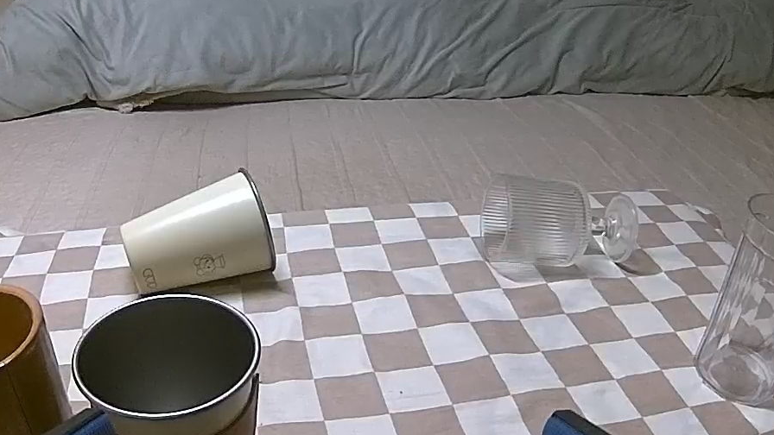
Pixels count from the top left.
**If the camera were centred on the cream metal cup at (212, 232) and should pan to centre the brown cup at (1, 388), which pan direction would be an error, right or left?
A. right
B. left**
A

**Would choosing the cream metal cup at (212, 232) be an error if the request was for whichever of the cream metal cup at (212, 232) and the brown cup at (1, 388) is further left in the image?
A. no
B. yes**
B

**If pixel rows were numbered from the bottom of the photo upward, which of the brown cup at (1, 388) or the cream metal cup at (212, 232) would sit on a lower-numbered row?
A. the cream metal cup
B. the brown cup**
B

